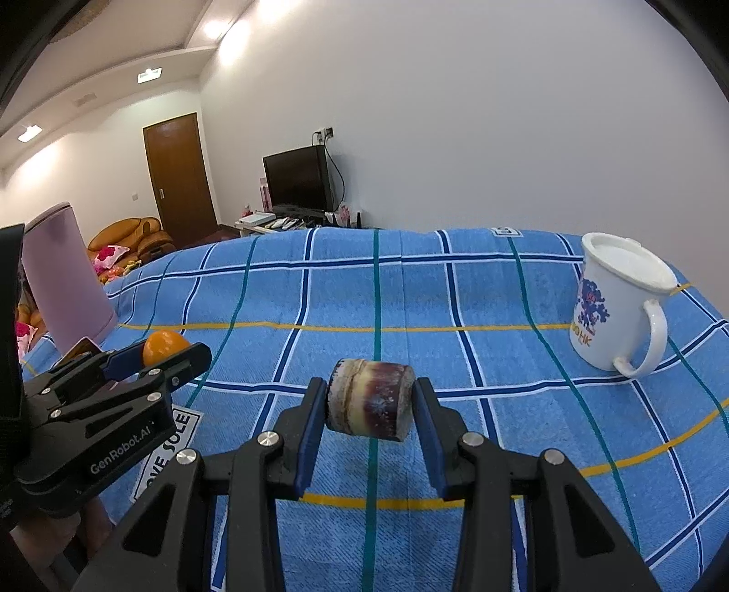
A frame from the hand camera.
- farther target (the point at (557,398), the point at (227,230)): The point at (227,230).
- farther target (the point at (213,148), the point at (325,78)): The point at (213,148).
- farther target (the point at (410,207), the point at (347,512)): The point at (410,207).
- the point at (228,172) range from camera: 2.80 m.
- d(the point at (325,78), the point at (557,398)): 1.95 m.
